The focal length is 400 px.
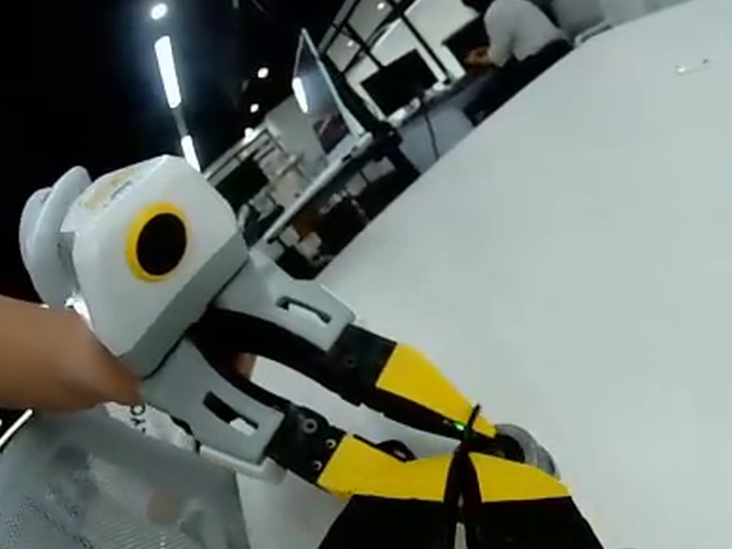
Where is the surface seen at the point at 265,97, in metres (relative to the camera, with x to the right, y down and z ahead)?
(-1.330, -2.111, 4.466)

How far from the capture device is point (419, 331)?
0.278 metres

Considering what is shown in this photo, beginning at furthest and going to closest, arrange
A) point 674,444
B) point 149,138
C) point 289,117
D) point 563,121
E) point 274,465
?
point 289,117 → point 149,138 → point 563,121 → point 274,465 → point 674,444

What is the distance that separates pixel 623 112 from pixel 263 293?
37.2 centimetres

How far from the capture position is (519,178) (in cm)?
36.6

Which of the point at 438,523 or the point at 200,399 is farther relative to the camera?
the point at 200,399

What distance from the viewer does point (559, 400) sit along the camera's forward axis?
0.481 ft

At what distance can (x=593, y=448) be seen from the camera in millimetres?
118

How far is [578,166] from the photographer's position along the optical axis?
29.7cm

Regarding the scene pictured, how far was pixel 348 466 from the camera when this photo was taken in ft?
0.399

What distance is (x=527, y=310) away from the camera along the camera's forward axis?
20.8cm

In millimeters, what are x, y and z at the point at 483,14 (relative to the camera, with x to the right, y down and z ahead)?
(550, -1387, 1726)

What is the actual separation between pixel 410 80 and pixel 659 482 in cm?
266.6

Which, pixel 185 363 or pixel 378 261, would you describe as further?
pixel 378 261

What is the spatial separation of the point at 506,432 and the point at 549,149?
340mm

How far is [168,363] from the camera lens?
0.492ft

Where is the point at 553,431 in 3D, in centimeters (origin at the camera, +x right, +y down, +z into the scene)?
(7.1, 6.4, 13.7)

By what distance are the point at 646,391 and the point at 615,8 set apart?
2312mm

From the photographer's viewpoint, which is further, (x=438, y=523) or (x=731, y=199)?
(x=731, y=199)

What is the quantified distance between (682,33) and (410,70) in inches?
87.82

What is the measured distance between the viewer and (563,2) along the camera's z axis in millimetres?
1655

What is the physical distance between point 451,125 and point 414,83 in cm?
66.4

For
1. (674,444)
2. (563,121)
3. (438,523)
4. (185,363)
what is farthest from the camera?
(563,121)
